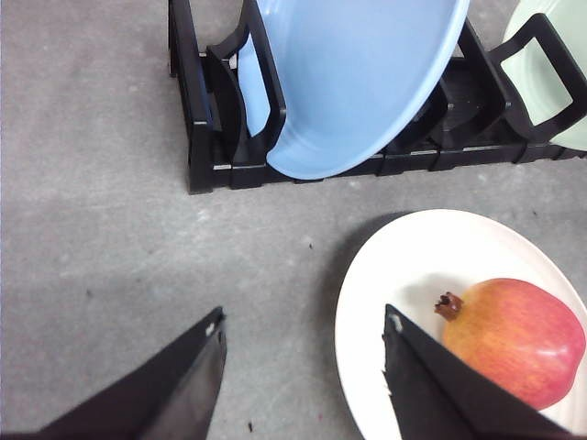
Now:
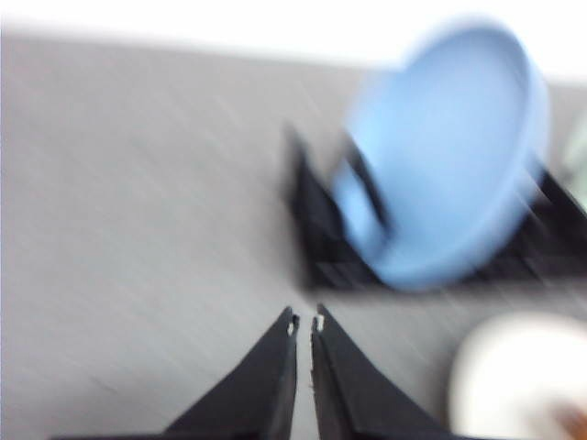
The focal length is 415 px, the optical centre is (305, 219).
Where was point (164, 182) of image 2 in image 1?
[8, 43]
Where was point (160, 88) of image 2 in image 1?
out of view
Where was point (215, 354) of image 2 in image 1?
[86, 268]
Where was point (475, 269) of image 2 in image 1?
[386, 156]
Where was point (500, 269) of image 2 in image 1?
[412, 157]
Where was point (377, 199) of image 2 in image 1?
[273, 82]
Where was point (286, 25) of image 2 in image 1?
out of view
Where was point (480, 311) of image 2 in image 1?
[386, 201]
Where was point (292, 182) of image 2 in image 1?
[176, 47]
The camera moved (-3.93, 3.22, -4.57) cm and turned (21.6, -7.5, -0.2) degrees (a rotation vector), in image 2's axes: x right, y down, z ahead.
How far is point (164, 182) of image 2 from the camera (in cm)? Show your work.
Same point in image 1: (8, 43)
Lens distortion: small
Without the rotation = (8, 43) rotated by (-21.6, 7.5, 0.2) degrees = (102, 215)
Shift in x = 102 − 164 = -62 px
Pixels from centre = 102 − 305 = -203 px
Depth = (focal length × move right − pixels from centre × move ahead) ÷ shift = (415 × (-3.93) − (-203) × (-4.57)) ÷ (-62) = (-1630.95 − 927.71) ÷ (-62) = -2558.66 ÷ (-62) = 41.3 cm
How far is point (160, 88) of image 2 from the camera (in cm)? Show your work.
Same point in image 1: out of view, so can't triangulate
Estimated depth ≈ 53.9 cm
